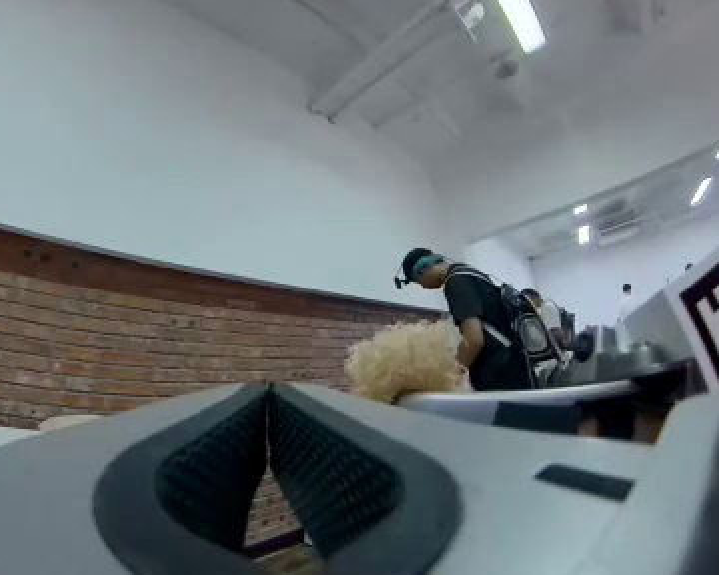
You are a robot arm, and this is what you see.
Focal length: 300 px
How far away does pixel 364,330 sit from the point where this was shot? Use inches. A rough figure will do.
Approx. 89 inches
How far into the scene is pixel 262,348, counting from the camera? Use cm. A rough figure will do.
Approx. 155 centimeters
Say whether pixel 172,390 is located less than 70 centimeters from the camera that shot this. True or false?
False
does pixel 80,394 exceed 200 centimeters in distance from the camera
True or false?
False
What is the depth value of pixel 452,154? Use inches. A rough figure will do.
Approx. 137 inches
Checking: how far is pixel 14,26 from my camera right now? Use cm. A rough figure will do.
Approx. 45 centimeters
